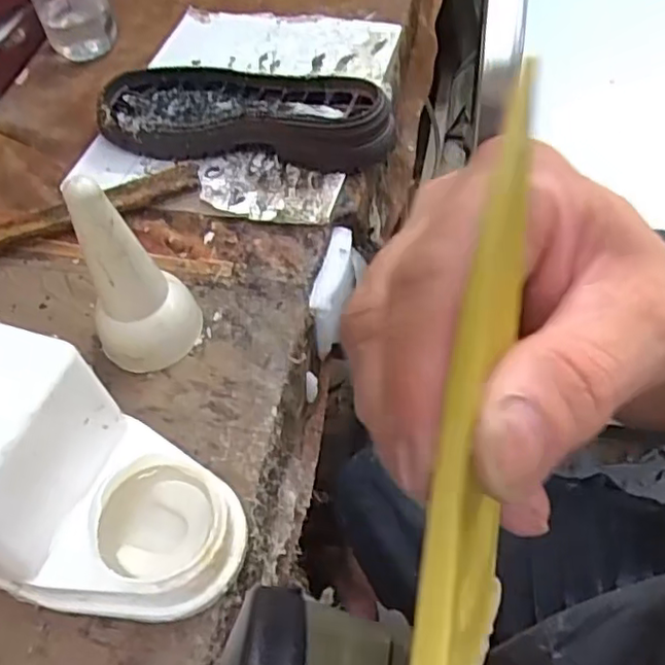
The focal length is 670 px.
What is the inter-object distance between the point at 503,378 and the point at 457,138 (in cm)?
156.0

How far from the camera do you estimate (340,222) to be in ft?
1.726

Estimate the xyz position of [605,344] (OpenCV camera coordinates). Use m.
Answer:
(0.054, 0.002, 0.132)

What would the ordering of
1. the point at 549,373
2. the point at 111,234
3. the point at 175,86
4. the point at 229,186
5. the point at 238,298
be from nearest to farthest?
the point at 549,373 → the point at 111,234 → the point at 238,298 → the point at 229,186 → the point at 175,86

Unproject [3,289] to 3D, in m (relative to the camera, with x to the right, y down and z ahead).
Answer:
(-0.253, -0.033, 0.513)

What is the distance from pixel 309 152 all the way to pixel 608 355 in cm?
44.4

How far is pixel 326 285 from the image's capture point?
498 mm

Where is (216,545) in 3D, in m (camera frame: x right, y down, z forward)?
(-0.059, 0.109, 0.341)

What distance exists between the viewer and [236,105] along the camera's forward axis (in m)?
0.592

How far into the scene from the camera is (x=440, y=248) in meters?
0.126

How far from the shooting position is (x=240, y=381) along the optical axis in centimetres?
44.5

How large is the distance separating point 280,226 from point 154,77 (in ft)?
0.710

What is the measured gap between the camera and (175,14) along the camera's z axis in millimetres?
738

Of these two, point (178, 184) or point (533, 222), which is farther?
point (178, 184)

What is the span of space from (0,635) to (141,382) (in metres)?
0.166

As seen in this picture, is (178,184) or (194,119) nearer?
(178,184)

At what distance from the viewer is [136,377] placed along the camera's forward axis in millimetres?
456

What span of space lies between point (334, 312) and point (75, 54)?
1.452 feet

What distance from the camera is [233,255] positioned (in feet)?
1.682

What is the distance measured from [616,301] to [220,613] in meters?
0.296

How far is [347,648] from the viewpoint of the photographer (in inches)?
5.73

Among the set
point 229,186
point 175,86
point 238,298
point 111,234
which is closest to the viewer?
point 111,234

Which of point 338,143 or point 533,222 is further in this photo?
point 338,143
